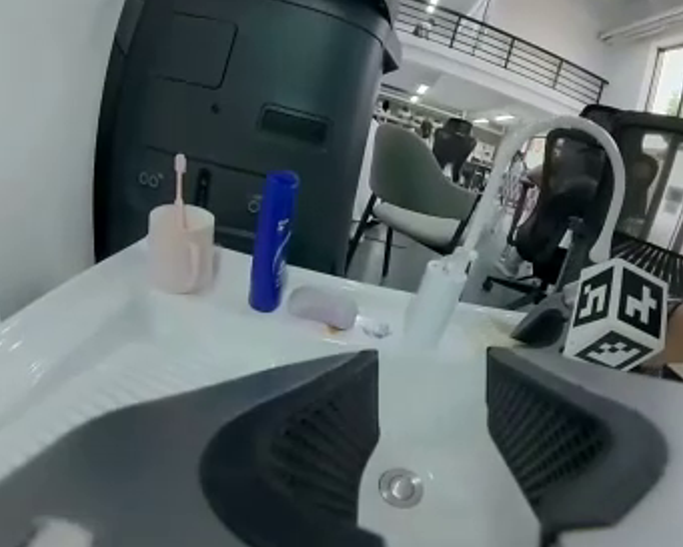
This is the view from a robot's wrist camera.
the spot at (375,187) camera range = 42.8 inches
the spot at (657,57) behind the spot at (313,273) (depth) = 94.3 inches
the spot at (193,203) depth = 22.8 inches
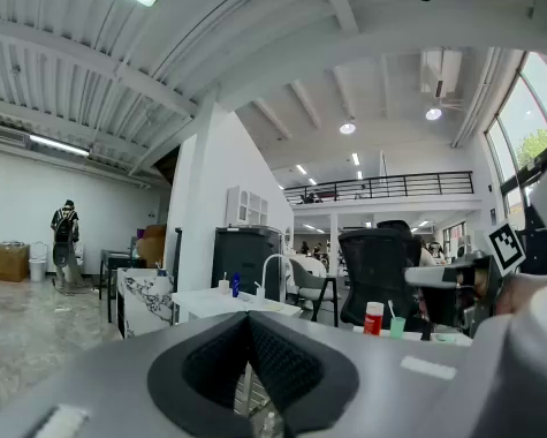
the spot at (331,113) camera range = 263.5 inches
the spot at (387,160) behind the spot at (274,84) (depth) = 195.5 inches
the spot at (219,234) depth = 64.5 inches
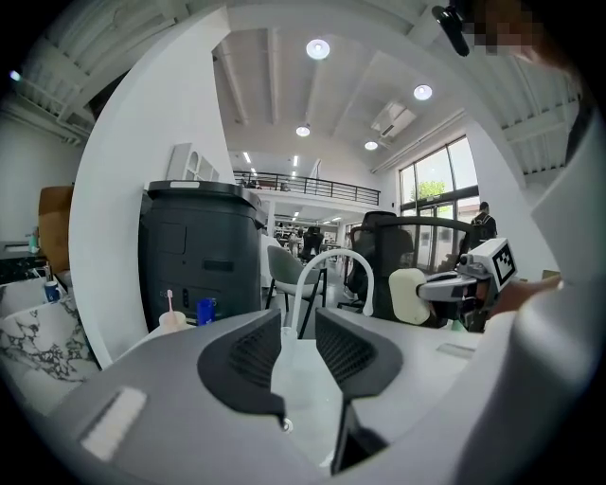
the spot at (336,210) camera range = 270.9 inches
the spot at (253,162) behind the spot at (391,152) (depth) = 55.3 inches
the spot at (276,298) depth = 74.4 inches
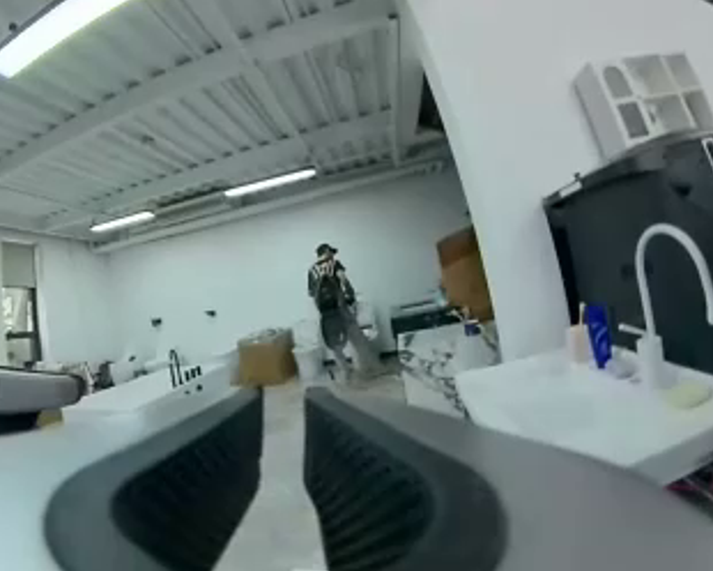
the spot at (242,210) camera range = 185.0 inches
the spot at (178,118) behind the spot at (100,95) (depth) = 26.8 inches
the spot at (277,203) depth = 185.6 inches
